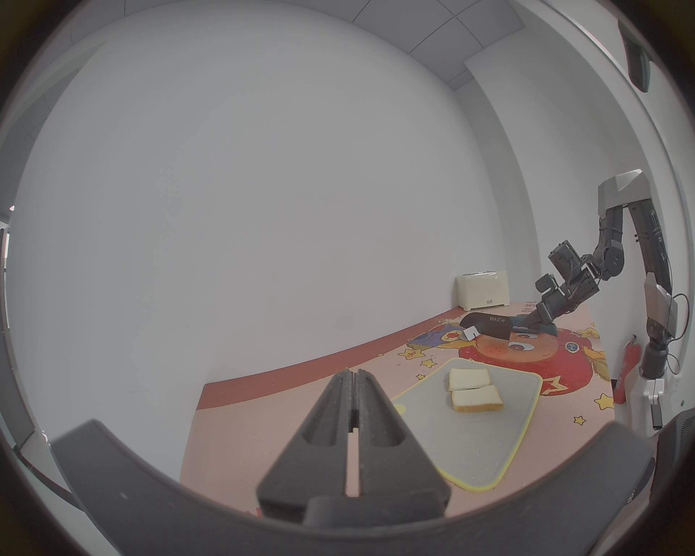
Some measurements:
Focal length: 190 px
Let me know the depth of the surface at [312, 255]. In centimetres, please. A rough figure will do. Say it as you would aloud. Fifty centimetres
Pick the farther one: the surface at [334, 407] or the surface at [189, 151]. The surface at [189, 151]
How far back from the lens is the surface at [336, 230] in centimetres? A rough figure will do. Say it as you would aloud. Fifty-three centimetres
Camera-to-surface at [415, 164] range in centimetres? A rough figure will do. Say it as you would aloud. Seventy-three centimetres
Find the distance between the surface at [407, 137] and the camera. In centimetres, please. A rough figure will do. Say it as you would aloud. Seventy-three centimetres
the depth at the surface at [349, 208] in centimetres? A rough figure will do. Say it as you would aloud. Fifty-six centimetres
